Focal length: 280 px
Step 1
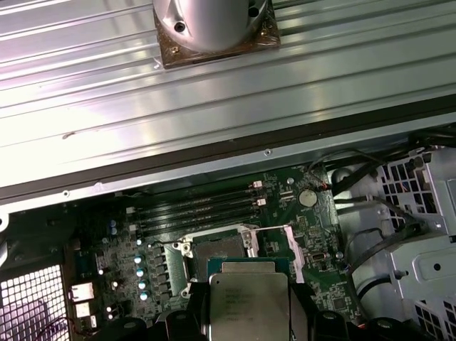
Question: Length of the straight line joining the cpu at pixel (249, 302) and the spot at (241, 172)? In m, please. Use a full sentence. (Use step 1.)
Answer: In the real scene, the cpu at pixel (249, 302) and the spot at (241, 172) are separated by 0.185 metres, point to point.

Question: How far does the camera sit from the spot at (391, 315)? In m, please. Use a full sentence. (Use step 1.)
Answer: The estimated depth of the spot at (391, 315) from the camera is 0.324 metres.

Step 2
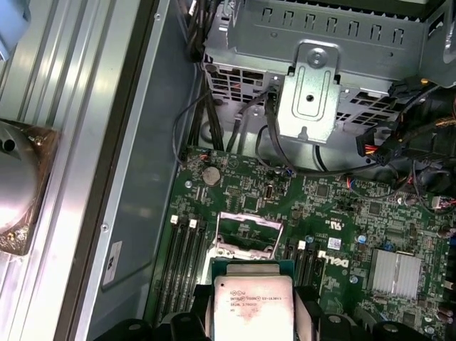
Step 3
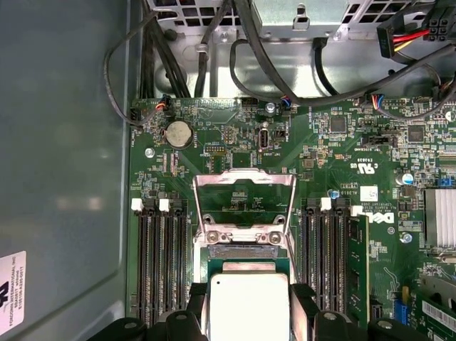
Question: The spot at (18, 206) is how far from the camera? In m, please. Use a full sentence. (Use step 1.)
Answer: Judging by eye, the spot at (18, 206) is 0.188 metres from the camera.

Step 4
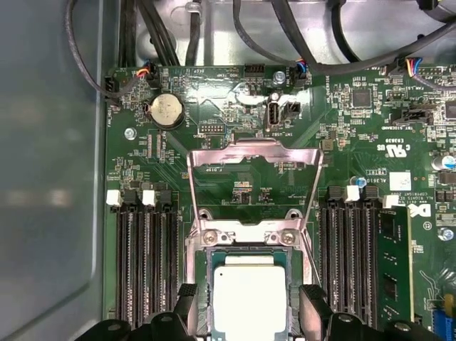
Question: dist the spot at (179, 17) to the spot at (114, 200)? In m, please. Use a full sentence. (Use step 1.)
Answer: Going straight from the spot at (179, 17) to the spot at (114, 200) covers 0.234 metres.

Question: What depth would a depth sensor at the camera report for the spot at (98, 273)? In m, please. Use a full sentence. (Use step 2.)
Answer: Measured from the camera, the spot at (98, 273) is 0.165 metres away.

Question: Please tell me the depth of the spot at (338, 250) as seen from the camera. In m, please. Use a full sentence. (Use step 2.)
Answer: The estimated depth of the spot at (338, 250) from the camera is 0.301 metres.

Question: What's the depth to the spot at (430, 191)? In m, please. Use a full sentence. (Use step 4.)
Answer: The depth of the spot at (430, 191) is 0.173 metres.

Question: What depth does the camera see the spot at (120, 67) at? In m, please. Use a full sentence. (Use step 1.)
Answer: Judging by eye, the spot at (120, 67) is 0.383 metres from the camera.

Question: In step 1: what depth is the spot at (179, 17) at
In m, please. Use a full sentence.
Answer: The distance between the lens and the spot at (179, 17) is 0.335 metres.

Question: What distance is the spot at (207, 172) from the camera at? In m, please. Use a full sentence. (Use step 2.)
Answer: The distance from the camera to the spot at (207, 172) is 0.312 metres.

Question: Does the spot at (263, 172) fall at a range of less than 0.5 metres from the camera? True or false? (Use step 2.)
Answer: true

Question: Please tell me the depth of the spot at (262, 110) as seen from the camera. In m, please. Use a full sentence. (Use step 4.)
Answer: The camera depth at the spot at (262, 110) is 0.178 metres.

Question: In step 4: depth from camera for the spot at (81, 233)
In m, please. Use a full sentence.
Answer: The photo places the spot at (81, 233) at a depth of 0.155 metres.

